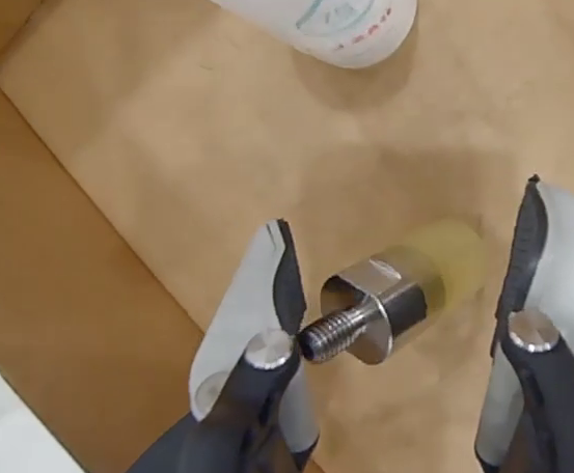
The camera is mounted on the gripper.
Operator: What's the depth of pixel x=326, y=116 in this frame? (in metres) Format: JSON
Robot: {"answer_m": 0.158}
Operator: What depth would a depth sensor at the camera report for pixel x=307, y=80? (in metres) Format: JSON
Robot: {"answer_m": 0.158}
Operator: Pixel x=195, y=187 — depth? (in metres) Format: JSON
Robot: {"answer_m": 0.177}
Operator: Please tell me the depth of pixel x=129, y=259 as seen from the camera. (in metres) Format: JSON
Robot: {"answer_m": 0.186}
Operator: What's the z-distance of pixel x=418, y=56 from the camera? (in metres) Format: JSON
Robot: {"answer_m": 0.145}
